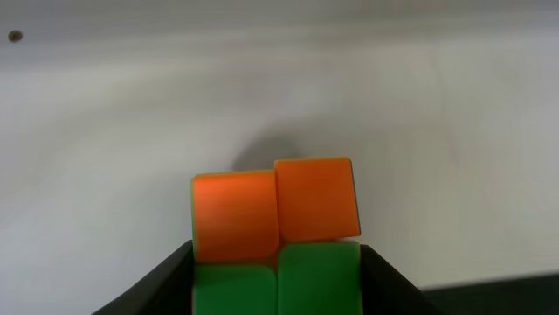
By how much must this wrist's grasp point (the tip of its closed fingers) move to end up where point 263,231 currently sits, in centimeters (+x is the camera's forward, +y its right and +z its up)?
(-0.8, -0.5, 0.8)

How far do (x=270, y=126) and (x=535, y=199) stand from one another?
15.4 cm

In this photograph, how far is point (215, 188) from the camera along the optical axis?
0.094 metres

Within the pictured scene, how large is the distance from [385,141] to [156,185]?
0.130 metres

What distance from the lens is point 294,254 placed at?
90 millimetres

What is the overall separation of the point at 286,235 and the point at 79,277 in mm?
115

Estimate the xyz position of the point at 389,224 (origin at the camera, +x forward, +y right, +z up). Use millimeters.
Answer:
(151, 59, -34)

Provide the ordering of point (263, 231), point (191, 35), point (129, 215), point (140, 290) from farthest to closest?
point (191, 35)
point (129, 215)
point (263, 231)
point (140, 290)

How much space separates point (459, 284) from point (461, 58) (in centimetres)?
13.8

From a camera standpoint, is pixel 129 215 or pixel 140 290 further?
pixel 129 215

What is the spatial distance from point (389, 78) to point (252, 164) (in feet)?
0.332

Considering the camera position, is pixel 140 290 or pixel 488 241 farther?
pixel 488 241

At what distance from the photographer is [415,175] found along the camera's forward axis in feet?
0.523

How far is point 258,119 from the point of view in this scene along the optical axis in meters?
0.167

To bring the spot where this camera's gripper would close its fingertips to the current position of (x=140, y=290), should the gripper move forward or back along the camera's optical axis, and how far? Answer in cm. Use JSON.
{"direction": "back", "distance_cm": 3.2}

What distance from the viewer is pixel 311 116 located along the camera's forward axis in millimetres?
168

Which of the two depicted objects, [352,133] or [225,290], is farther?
[352,133]

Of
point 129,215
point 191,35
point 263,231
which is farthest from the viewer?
point 191,35

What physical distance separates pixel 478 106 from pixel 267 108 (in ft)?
0.423

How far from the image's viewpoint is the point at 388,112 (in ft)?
0.560

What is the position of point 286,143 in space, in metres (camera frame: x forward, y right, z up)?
(0.165, 0.005, 0.010)

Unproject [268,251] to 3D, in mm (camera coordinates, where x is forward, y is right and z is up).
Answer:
(90, -3, -29)

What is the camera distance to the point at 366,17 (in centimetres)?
19.1

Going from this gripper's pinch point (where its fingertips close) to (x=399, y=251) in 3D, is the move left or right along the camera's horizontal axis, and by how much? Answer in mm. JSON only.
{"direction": "right", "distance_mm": 62}

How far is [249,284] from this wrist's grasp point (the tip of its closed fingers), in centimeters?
1.7

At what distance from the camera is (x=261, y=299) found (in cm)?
8.7

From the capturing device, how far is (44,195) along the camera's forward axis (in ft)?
0.493
